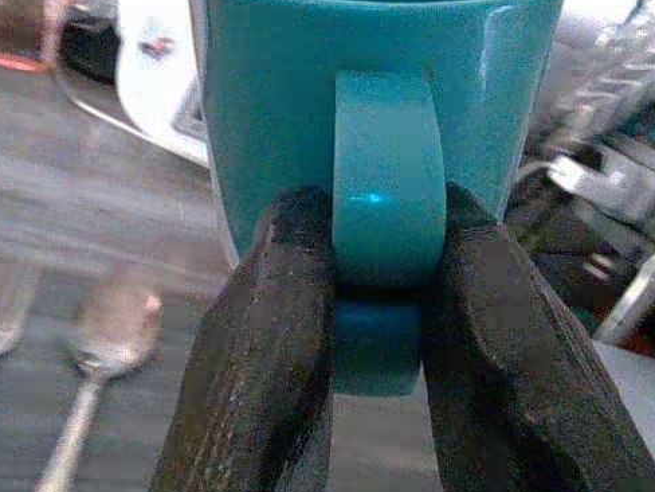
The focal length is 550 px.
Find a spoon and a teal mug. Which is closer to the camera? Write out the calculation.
Spoon: at (113, 342), depth ≈ 25.5 cm
Teal mug: at (372, 53), depth ≈ 8.9 cm
Compare the depths: 8.9 < 25.5
Closer to the camera: teal mug
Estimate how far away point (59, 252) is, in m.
0.320
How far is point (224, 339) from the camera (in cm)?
6.1
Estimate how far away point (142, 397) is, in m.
0.246
